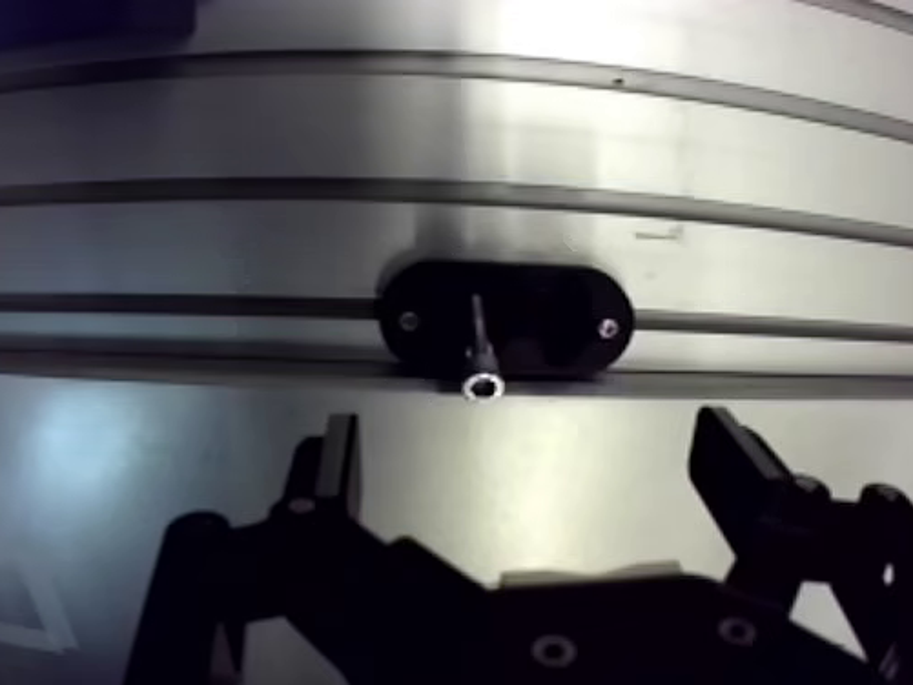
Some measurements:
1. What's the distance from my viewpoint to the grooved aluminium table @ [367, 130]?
25.4 centimetres
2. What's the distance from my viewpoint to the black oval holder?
27.4 centimetres
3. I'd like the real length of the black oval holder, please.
10.6 centimetres
